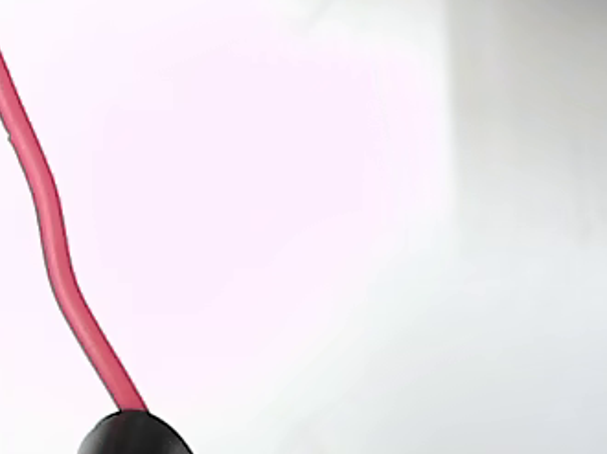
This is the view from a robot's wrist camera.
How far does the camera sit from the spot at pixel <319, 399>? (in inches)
11.9 inches
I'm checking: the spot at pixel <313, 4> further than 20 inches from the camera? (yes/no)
no
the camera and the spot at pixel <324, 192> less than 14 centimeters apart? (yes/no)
no
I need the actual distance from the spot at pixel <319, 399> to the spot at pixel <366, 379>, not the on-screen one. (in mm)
12 millimeters
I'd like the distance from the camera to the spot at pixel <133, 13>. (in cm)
36.2 centimeters
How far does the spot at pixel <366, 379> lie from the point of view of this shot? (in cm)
30.2 centimeters
